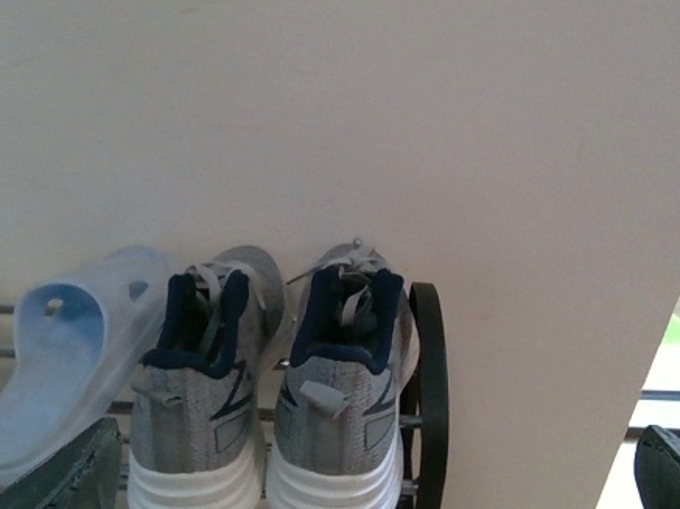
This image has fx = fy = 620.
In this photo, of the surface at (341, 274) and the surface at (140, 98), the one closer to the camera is the surface at (341, 274).
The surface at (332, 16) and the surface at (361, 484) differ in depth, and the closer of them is the surface at (361, 484).
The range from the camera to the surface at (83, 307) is 434 mm.
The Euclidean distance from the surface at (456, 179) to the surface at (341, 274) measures 155 mm.
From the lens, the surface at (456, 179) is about 505 mm away.
